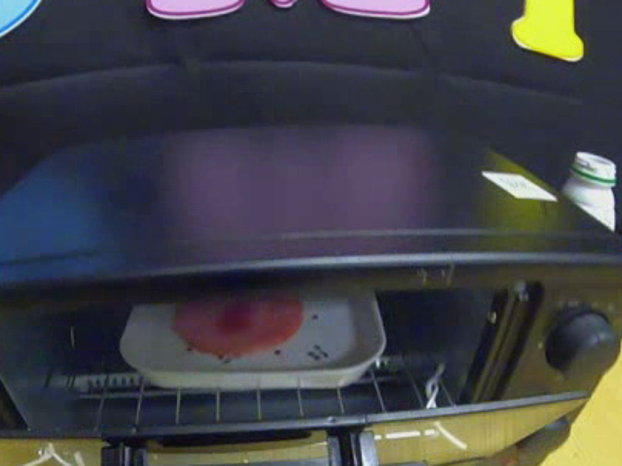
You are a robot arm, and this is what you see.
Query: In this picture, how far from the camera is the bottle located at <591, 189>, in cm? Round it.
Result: 38
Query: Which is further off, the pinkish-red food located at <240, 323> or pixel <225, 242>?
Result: pinkish-red food located at <240, 323>
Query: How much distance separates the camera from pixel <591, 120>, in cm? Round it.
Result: 80
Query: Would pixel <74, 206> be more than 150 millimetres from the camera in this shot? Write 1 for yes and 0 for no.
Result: 1
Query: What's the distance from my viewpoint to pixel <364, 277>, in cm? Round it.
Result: 17
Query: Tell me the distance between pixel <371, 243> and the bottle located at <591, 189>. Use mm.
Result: 295
